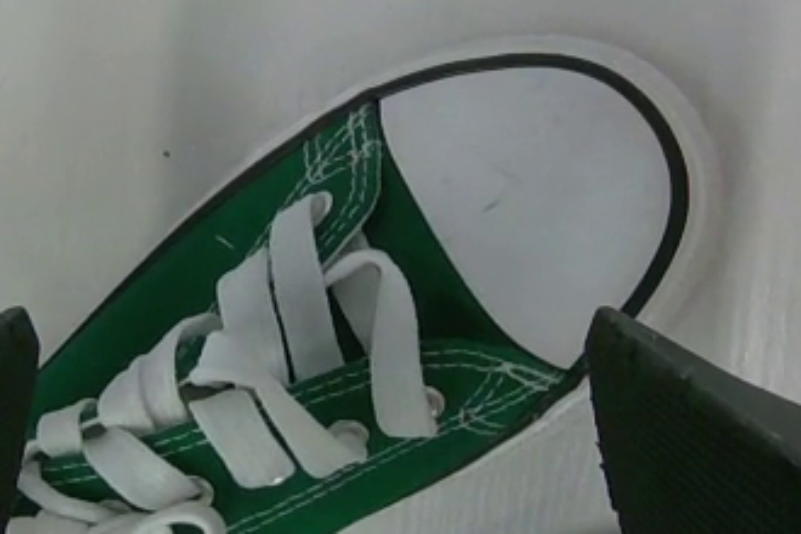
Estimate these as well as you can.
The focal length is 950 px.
The along-axis distance from the fingertips to the green shoe seen at (348, 343) works out to 1.0 inches.
